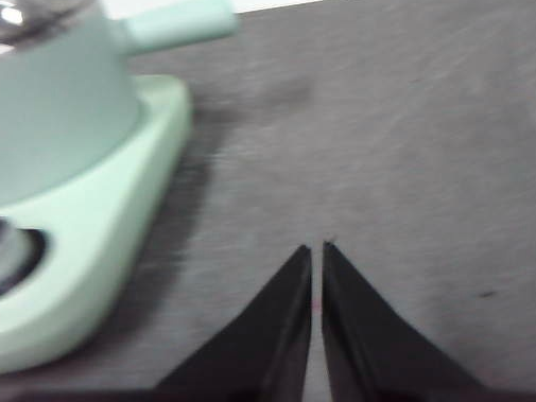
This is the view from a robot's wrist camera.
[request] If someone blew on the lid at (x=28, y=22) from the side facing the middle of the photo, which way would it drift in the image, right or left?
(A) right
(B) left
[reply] (B)
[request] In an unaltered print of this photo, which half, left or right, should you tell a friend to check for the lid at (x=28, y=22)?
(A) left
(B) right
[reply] (A)
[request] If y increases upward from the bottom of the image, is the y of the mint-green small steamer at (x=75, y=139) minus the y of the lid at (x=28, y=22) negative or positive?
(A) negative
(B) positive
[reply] (A)
